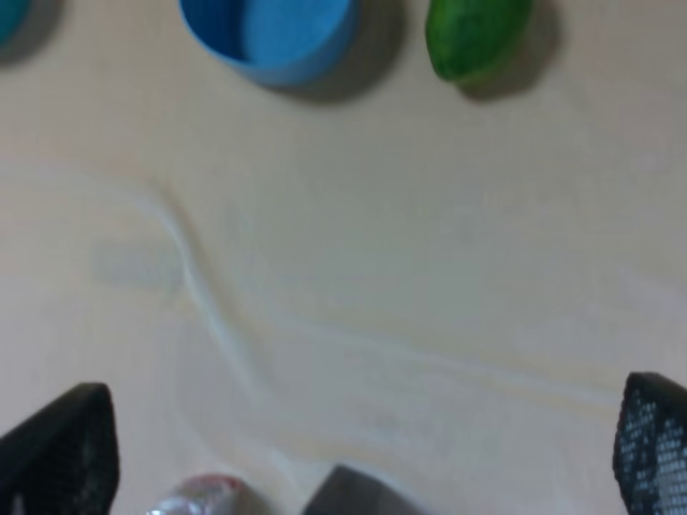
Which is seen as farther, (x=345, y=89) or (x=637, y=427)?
(x=345, y=89)

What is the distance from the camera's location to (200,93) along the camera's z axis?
0.47 m

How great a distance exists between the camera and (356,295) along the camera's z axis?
1.442 feet

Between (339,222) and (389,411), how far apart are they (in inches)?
5.18

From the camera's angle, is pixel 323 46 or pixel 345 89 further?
pixel 345 89

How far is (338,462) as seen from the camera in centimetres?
43.5

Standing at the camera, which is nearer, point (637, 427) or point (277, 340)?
point (637, 427)

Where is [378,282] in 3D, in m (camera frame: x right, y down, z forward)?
(0.025, 0.014, 0.438)

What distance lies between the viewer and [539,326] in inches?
16.47

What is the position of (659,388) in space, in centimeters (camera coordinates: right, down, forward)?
(4.9, 2.0, 10.1)

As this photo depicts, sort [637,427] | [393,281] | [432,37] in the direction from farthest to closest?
[393,281] → [432,37] → [637,427]

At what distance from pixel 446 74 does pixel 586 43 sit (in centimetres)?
10.2

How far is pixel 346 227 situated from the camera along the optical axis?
44.4 centimetres

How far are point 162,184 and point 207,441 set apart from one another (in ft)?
0.61

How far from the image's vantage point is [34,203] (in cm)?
48.4

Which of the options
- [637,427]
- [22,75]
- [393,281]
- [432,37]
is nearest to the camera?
[637,427]

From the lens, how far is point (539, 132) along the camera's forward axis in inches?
16.77

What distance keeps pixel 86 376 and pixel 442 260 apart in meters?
0.27

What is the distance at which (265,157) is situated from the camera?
0.46 metres

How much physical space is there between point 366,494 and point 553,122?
0.27 m

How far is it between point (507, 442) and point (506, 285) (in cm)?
10.0

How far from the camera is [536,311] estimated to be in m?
0.42

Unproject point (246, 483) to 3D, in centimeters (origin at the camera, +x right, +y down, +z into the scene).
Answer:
(-6.5, 15.1, 44.4)
